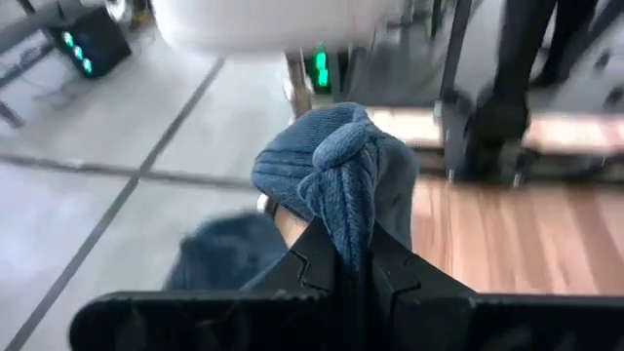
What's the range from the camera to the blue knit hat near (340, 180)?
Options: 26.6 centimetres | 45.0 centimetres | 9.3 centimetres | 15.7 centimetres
9.3 centimetres
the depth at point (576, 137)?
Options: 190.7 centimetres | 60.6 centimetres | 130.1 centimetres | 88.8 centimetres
60.6 centimetres
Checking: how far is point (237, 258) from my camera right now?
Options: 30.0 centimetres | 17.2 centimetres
30.0 centimetres
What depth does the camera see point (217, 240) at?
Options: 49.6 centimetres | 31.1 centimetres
31.1 centimetres
